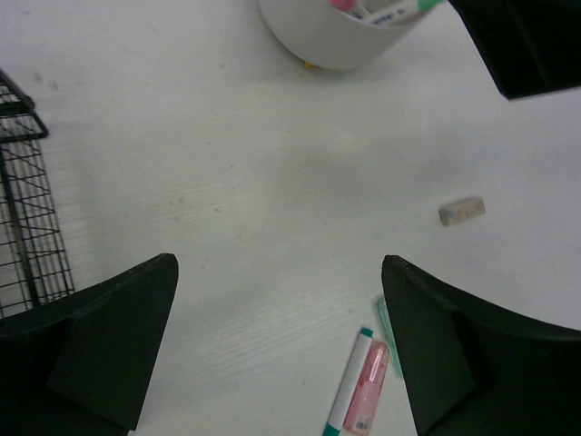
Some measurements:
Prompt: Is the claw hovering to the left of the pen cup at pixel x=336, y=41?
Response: yes

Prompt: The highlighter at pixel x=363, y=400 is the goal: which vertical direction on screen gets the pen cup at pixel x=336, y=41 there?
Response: down

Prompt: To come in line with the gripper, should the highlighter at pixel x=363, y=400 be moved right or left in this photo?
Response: left

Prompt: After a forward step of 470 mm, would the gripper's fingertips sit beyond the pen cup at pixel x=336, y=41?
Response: yes

